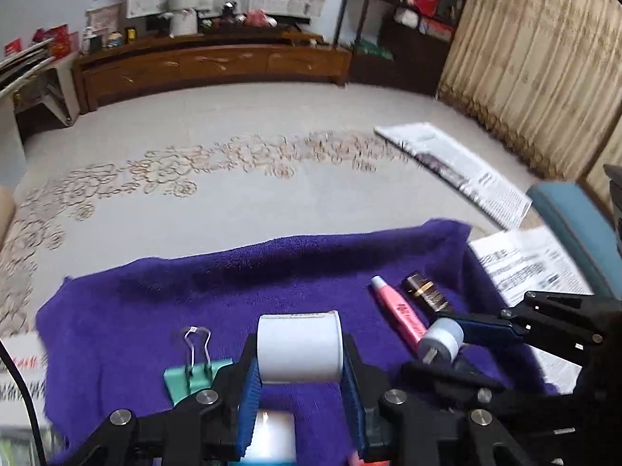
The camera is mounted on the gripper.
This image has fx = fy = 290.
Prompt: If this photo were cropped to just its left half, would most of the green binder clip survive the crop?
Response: Yes.

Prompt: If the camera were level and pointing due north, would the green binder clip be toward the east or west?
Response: West.

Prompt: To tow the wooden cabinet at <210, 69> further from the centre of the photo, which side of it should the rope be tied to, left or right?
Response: Left.

